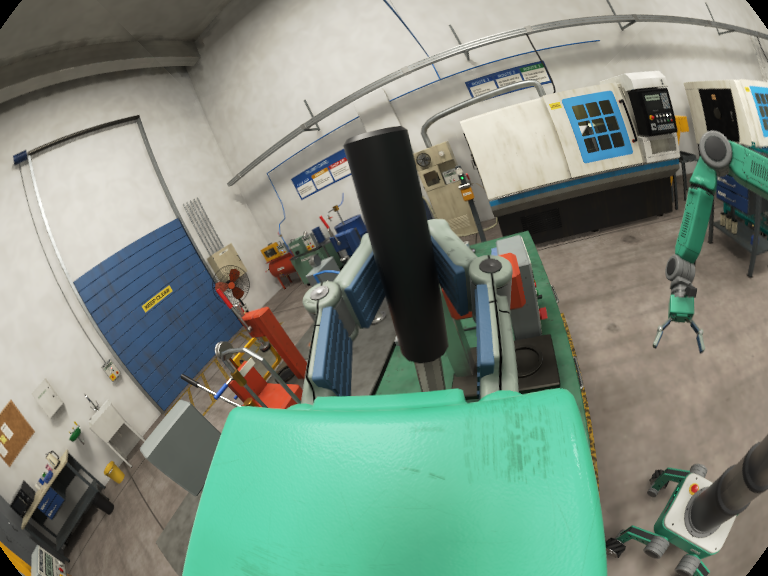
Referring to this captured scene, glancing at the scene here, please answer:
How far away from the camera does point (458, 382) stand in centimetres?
83.3

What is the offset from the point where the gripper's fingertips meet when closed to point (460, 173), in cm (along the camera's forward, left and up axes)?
(263.3, -81.3, 121.9)

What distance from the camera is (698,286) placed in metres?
1.252

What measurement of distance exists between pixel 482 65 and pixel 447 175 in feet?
6.585

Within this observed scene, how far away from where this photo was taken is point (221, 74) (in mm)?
4357

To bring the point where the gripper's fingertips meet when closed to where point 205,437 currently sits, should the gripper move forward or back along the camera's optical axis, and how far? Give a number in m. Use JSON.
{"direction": "forward", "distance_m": 0.506}

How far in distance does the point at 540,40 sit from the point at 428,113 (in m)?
2.402

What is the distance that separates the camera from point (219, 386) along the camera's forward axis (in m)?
3.432

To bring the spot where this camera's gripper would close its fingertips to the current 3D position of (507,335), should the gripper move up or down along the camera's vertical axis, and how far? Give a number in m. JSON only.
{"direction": "down", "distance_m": 0.028}

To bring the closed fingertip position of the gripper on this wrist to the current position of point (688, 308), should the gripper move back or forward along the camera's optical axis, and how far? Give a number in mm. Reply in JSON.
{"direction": "forward", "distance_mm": 250}

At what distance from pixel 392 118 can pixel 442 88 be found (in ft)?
3.277

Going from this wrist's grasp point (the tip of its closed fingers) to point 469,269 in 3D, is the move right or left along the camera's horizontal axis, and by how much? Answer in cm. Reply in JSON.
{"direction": "right", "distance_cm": 1.7}

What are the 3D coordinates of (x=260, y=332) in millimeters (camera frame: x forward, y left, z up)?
(1115, 534, -192)

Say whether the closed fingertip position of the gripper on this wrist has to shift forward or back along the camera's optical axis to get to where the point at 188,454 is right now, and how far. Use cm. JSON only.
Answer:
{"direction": "forward", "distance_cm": 43.8}

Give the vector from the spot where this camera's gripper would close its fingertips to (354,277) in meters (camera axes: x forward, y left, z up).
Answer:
(-0.021, 0.022, -0.010)

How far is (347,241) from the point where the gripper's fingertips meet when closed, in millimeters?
1767

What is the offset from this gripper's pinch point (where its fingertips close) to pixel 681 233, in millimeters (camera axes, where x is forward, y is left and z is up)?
(289, -760, 127)

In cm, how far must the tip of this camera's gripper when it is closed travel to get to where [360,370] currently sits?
109.0

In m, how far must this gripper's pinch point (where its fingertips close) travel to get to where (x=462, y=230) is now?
4.576

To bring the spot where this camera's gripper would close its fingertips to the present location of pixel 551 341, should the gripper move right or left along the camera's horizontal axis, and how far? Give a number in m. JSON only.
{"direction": "right", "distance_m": 0.534}
